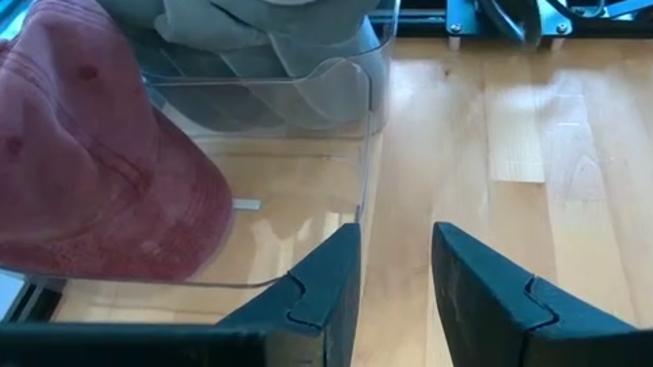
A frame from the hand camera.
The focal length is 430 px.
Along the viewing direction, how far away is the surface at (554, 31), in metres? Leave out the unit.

0.407

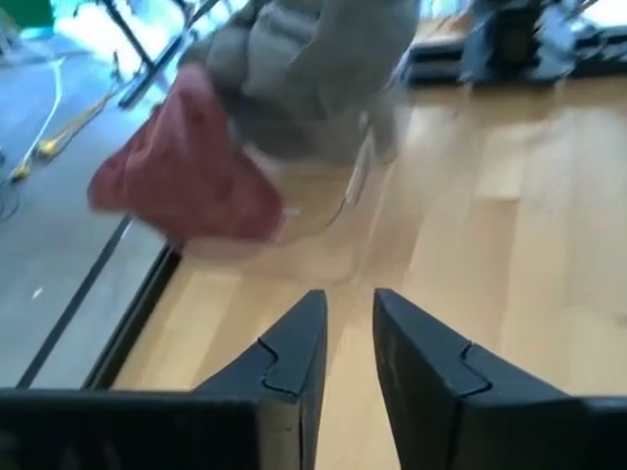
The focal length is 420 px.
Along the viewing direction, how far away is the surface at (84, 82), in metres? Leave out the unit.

3.253

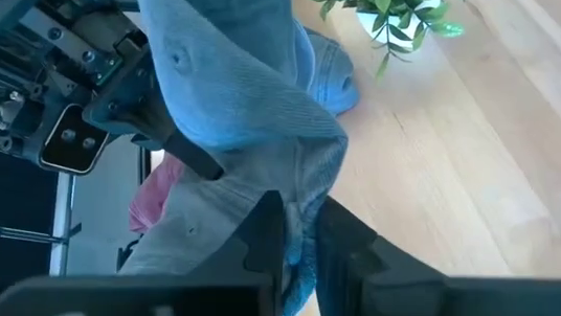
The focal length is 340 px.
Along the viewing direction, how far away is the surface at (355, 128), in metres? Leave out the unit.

0.422

